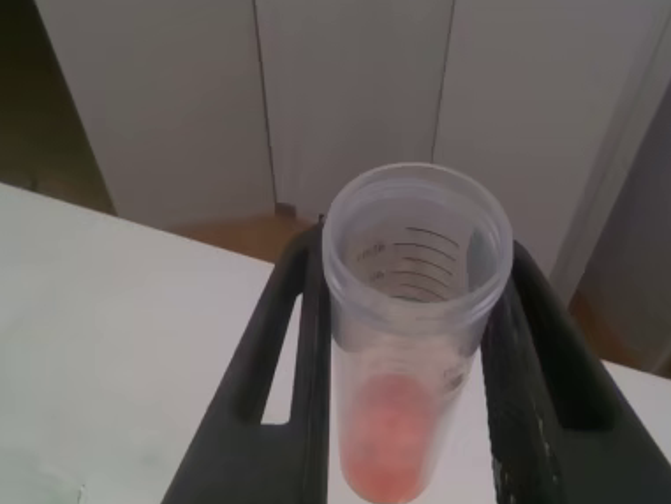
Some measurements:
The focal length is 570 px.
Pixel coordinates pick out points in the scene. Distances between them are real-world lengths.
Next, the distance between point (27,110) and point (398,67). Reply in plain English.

Best guess: 145.9cm.

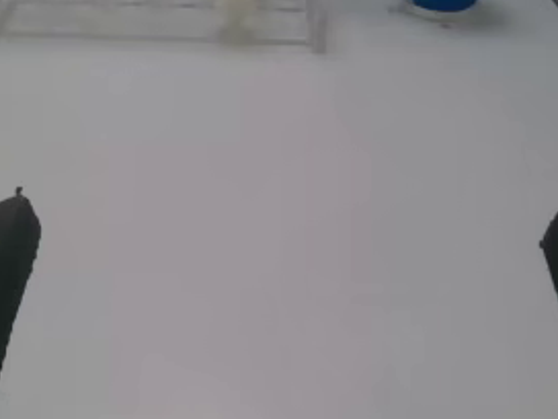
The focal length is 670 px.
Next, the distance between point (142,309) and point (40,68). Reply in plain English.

Best guess: 22.3cm.

